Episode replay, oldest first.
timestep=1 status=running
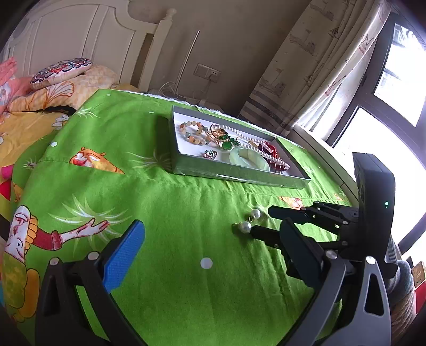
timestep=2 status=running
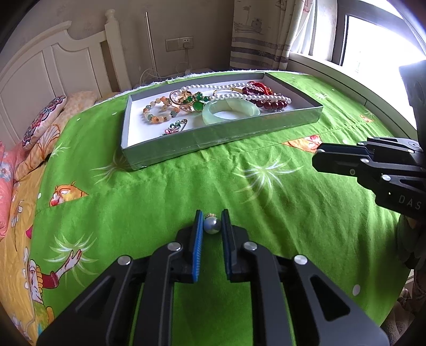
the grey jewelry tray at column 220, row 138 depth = 179 mm
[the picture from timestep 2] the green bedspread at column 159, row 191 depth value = 148 mm
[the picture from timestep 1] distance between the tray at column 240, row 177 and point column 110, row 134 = 209 mm
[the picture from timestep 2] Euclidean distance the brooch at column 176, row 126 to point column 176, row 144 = 49 mm
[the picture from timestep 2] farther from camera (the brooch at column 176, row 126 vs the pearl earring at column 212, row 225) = The brooch
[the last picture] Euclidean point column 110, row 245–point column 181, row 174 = 98 mm
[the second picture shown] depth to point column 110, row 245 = 113 mm
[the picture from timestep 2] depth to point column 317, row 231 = 116 mm
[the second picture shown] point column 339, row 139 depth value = 197 mm
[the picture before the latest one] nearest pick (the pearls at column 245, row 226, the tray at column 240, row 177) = The pearls
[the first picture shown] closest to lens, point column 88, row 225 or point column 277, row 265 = Point column 88, row 225
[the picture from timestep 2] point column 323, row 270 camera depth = 94 mm
